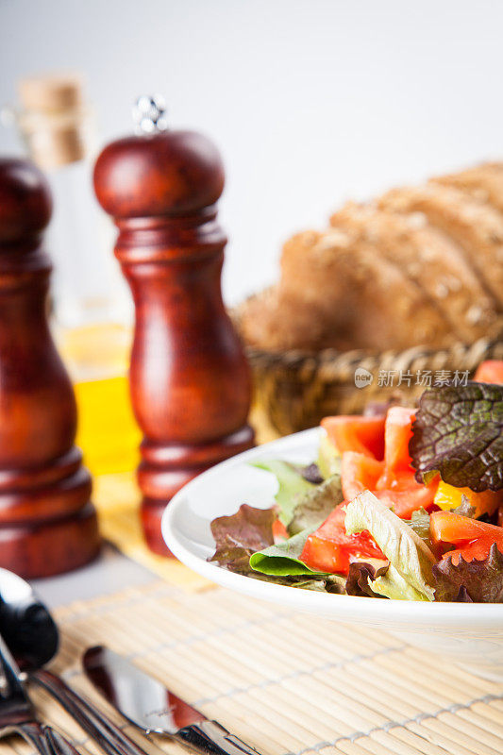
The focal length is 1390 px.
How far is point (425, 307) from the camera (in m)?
0.627
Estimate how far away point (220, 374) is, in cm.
55.2
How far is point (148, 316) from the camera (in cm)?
55.0
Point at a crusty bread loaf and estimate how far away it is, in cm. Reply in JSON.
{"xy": [392, 273], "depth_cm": 62.9}
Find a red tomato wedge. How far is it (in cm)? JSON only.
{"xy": [389, 470], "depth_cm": 44.5}
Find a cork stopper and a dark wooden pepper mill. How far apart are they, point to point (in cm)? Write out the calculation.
Cork stopper: pixel (54, 119), depth ≈ 59.6 cm
Dark wooden pepper mill: pixel (174, 305), depth ≈ 54.4 cm
Gap across the image ≈ 9.9 cm
Depth gap = 59.6 − 54.4 = 5.2 cm
Distance = √(gap across the image² + depth gap²) = √(9.9² + 5.2²) = 11.2 cm
